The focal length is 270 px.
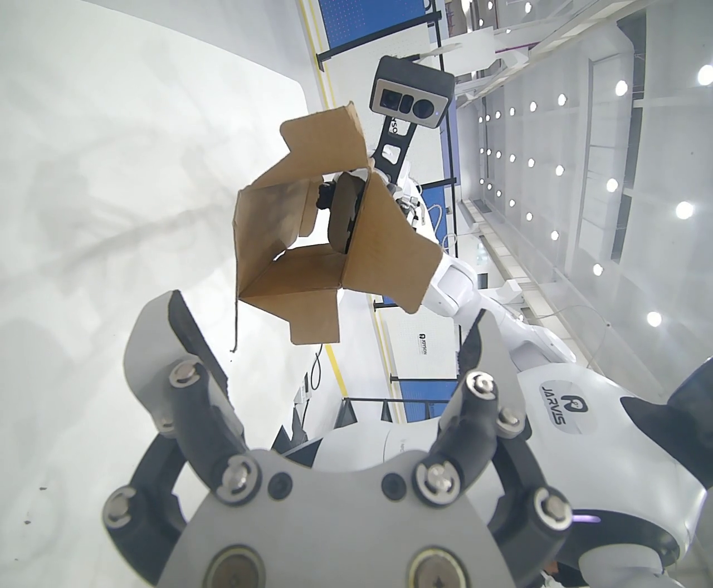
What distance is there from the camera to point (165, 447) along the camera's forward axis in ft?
0.255

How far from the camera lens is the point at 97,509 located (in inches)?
7.62

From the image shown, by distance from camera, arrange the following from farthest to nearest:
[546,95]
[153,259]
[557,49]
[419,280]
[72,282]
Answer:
1. [546,95]
2. [557,49]
3. [153,259]
4. [72,282]
5. [419,280]

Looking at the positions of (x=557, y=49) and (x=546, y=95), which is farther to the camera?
(x=546, y=95)

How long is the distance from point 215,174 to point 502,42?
542.6 cm

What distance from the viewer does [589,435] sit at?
0.336 meters

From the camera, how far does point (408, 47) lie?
2.365 metres

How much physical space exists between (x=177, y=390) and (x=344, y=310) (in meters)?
2.631

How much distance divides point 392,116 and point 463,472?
0.895 ft

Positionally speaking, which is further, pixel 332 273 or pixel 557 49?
pixel 557 49

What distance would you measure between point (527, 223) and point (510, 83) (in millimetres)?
2761

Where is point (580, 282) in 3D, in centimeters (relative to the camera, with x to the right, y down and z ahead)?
(391.1, -26.5, 416.0)

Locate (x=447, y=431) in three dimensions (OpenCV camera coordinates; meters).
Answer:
(0.030, 0.038, 0.075)

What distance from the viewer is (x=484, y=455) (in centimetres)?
6.5

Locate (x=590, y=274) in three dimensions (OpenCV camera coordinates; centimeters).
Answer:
(388.8, -38.3, 394.6)

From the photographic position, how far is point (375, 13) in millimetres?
2294

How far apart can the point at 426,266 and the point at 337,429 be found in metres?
0.679

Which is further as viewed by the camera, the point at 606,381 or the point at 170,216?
the point at 606,381

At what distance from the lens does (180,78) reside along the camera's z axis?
1.012 ft

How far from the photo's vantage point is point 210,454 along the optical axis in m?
0.064

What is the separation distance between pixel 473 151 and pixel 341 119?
7.341 meters

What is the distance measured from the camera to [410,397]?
161.08 inches

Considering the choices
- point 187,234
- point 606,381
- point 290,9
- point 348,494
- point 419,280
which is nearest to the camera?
point 348,494
